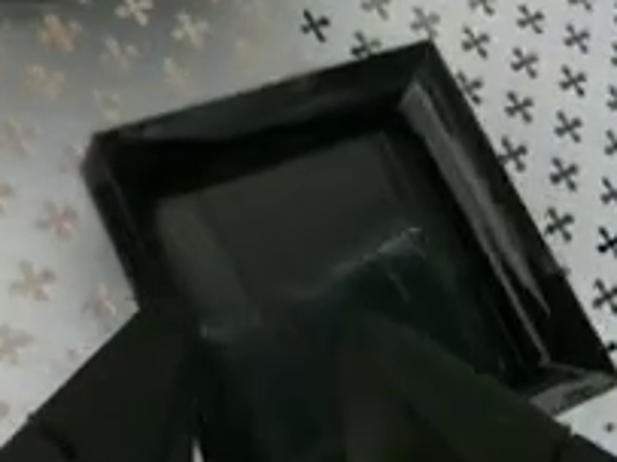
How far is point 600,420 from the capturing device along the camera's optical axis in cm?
18.4

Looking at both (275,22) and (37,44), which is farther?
(275,22)

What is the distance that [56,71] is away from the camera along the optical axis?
6.65 inches

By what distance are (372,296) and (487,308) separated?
0.065 feet

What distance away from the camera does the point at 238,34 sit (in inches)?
7.32

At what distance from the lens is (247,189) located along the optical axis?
0.517 feet

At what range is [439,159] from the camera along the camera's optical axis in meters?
0.169

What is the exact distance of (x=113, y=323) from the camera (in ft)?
0.516

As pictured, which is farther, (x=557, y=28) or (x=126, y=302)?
(x=557, y=28)

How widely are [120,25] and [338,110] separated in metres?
0.046

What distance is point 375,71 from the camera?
0.165m

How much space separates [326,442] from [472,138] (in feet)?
0.187

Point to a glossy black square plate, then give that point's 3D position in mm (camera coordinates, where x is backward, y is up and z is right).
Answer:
(360, 265), at (-160, -5, 8)

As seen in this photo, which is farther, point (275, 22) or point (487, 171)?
point (275, 22)

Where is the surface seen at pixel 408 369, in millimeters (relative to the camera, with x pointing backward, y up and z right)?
(-90, -12, 8)

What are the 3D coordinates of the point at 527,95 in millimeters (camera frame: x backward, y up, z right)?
(-206, 28, 44)

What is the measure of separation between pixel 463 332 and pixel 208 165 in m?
0.048

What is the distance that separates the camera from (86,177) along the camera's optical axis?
148mm
